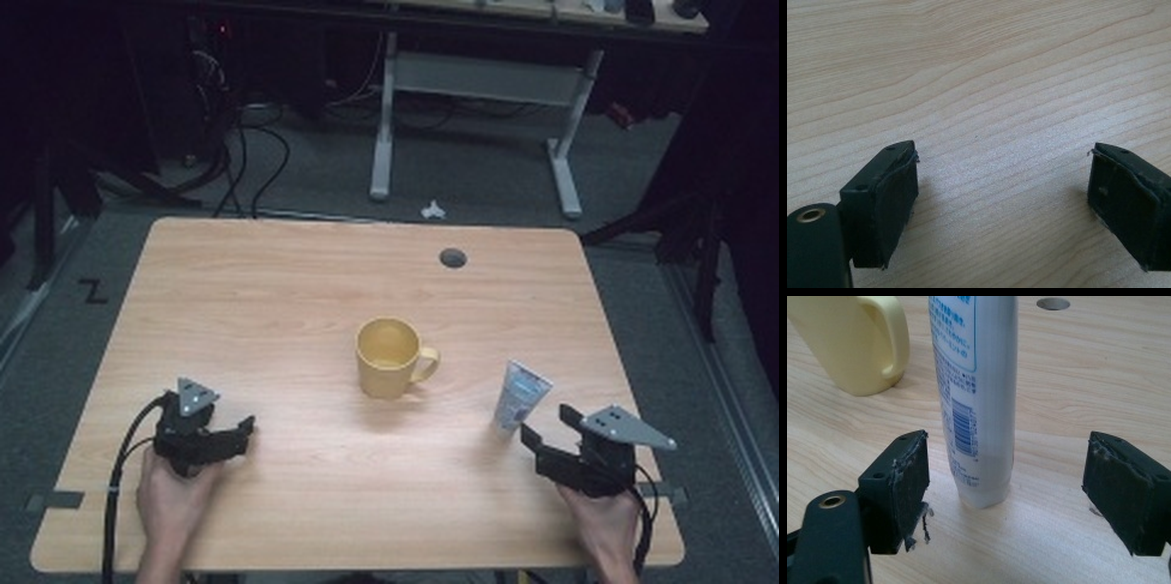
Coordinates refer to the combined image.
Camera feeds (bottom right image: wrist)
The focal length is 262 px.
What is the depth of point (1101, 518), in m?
0.17
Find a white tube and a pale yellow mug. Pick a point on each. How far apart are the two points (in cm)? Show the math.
White tube: pixel (978, 404), depth ≈ 10.9 cm
Pale yellow mug: pixel (848, 337), depth ≈ 20.6 cm
Difference in the image plane ≈ 12.5 cm
Depth difference = 20.6 − 10.9 = 9.7 cm
Straight-line distance = √(difference in the image plane² + depth difference²) = √(12.5² + 9.7²) = 15.8 cm
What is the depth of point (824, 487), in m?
0.19
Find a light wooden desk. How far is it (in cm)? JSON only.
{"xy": [1121, 373], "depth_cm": 26.6}
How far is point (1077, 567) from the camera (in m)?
0.15
